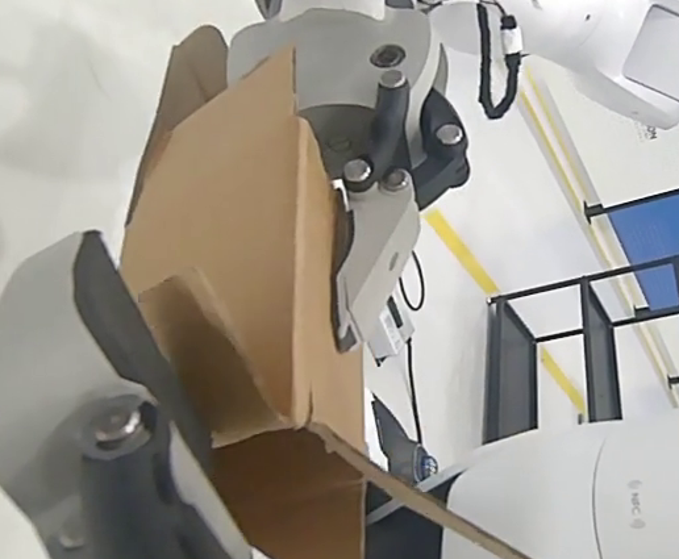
the spot at [529, 295] vs the spot at [352, 58] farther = the spot at [529, 295]
the spot at [627, 292] vs the spot at [233, 130] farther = the spot at [627, 292]
the spot at [546, 318] vs the spot at [103, 138] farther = the spot at [546, 318]
the spot at [507, 355] ↔ the spot at [233, 130] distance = 7.2 ft
line length the spot at [103, 138] to the spot at [352, 58] = 0.7 ft
the spot at [507, 355] distance from lens = 7.4 ft
Distance (the spot at [627, 292], the spot at [546, 318]) = 4.5 ft
